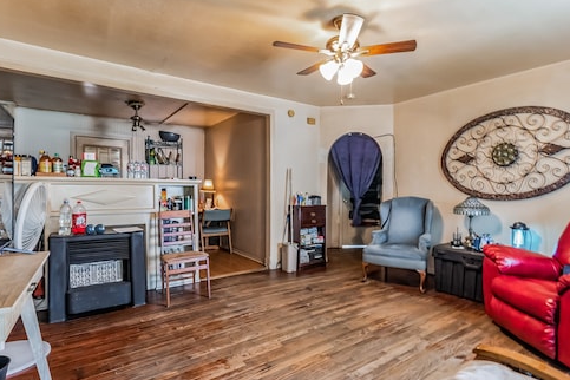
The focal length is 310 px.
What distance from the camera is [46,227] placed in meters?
3.12

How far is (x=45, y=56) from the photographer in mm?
3073

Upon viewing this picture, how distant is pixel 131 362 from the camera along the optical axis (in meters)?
2.18

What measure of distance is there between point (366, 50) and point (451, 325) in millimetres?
2402

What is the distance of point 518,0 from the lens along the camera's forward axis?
2025 millimetres

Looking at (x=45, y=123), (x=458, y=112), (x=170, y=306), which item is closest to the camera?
(x=170, y=306)

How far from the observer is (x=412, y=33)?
2.53 meters

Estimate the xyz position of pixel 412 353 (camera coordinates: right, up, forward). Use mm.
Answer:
(931, -1189, 2168)

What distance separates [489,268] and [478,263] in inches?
20.3

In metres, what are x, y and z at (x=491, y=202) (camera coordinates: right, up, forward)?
(2.45, -0.15, 3.52)

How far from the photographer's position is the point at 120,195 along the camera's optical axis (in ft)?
11.7

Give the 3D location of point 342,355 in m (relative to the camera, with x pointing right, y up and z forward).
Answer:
(0.42, -1.19, 2.18)

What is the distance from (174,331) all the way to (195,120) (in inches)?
177

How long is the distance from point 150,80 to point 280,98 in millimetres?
1729

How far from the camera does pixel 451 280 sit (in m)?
3.34

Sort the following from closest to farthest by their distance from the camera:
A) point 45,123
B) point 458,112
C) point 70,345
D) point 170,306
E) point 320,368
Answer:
point 320,368
point 70,345
point 170,306
point 458,112
point 45,123

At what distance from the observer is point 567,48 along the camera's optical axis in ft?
8.84

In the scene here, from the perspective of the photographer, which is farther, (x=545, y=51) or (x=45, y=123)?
(x=45, y=123)

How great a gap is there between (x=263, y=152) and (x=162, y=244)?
198cm

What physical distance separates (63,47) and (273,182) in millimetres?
2679

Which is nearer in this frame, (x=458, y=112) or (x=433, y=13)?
(x=433, y=13)

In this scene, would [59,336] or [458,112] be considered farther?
[458,112]

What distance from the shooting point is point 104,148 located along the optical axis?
609 centimetres
